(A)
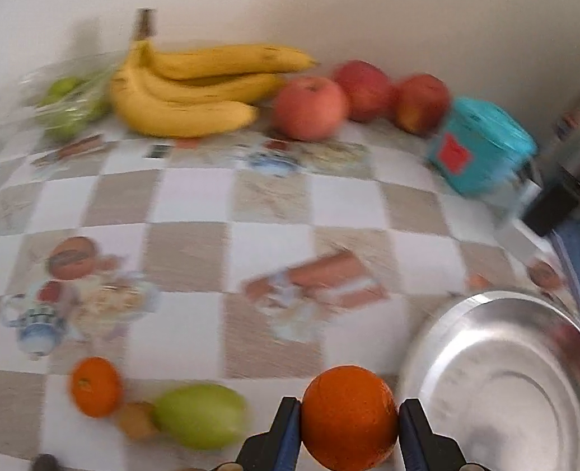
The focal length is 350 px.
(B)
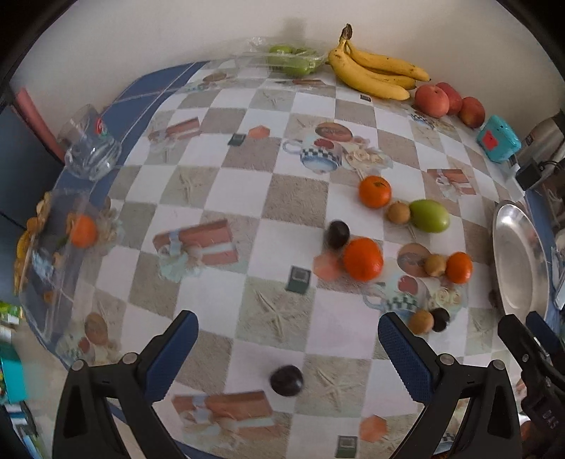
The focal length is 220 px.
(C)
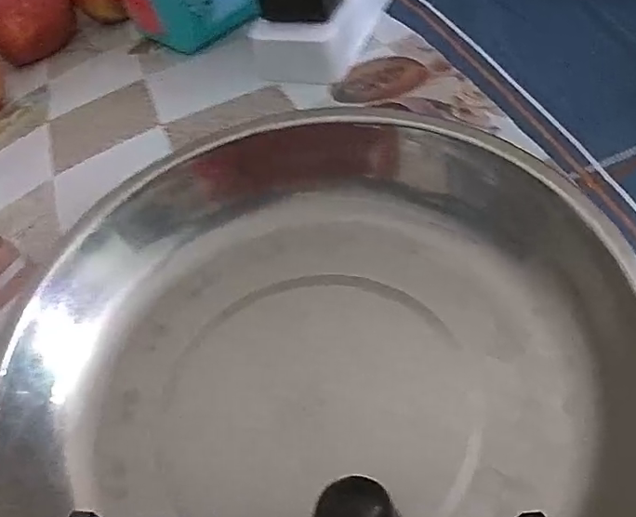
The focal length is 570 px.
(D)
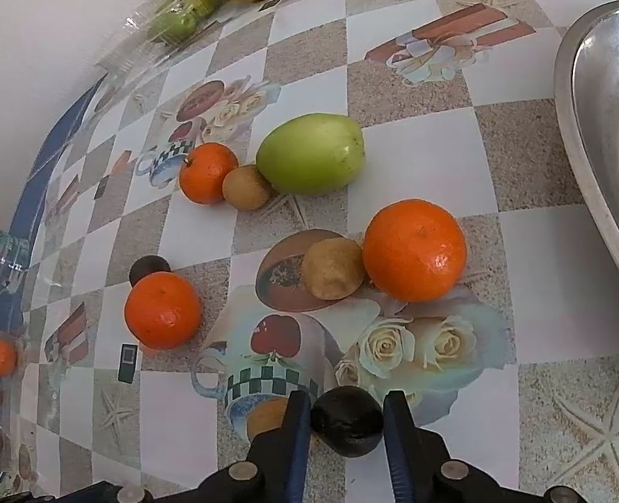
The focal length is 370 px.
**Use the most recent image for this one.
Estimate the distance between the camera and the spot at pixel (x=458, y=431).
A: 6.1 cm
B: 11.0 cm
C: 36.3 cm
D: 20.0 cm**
B

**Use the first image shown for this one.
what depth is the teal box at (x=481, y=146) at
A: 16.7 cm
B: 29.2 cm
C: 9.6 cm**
B

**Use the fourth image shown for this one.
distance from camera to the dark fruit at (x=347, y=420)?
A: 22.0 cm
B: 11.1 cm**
B

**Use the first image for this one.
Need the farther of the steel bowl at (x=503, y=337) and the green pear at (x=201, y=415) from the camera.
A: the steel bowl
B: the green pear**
A

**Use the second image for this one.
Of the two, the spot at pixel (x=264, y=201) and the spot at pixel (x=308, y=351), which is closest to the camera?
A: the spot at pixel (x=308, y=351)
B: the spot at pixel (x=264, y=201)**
A

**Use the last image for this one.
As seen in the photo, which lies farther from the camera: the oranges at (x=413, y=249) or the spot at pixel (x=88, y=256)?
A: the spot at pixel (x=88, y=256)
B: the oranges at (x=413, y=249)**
A

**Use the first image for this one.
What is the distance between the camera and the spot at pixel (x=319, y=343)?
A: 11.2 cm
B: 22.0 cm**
B

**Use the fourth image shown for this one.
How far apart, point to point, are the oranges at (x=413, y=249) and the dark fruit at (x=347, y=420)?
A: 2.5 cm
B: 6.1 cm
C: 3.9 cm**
B

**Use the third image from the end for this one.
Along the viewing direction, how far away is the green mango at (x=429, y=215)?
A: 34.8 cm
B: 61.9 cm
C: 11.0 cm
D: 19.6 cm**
D

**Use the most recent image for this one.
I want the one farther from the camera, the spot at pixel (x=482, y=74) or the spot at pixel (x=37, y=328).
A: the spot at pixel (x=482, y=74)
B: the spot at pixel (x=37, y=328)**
B

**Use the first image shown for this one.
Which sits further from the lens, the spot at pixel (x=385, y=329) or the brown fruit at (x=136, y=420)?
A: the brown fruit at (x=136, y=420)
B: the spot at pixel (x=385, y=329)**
B

